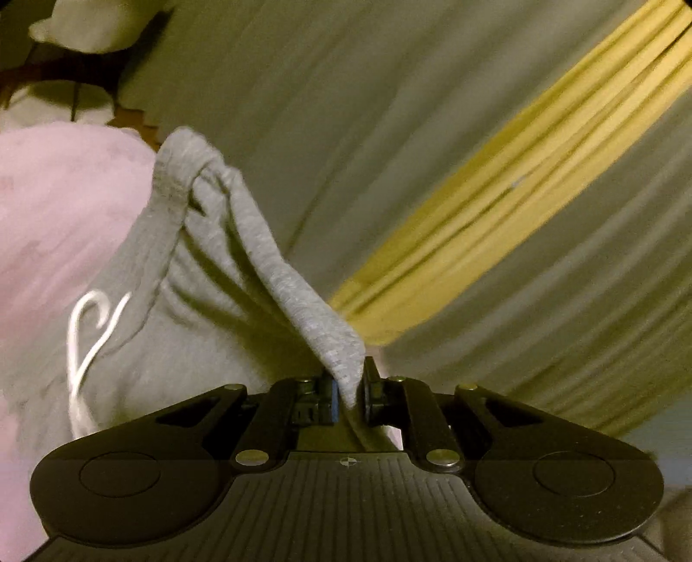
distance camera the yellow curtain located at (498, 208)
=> 92.8 cm
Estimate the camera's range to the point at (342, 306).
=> 131.7 cm
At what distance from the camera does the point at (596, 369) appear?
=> 113.2 cm
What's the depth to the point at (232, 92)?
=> 93.9 cm
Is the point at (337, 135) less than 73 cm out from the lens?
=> no
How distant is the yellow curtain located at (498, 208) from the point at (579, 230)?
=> 32.5 cm
